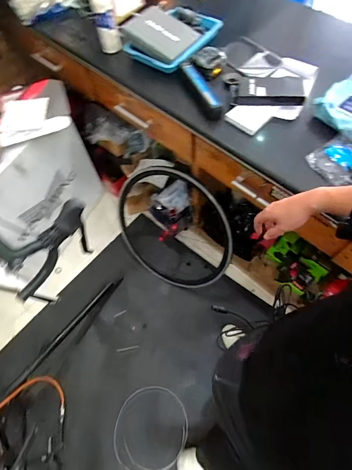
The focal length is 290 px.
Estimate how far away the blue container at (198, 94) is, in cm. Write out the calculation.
Opposite edges: (182, 64), (220, 118)
Actual span ≈ 21.2 cm
Span in the image = √((220 - 182)² + (118 - 64)²) = 66 px
Depth = focal length · actual span / span in the image = 290 · 21.2 / 66 = 93.2 cm
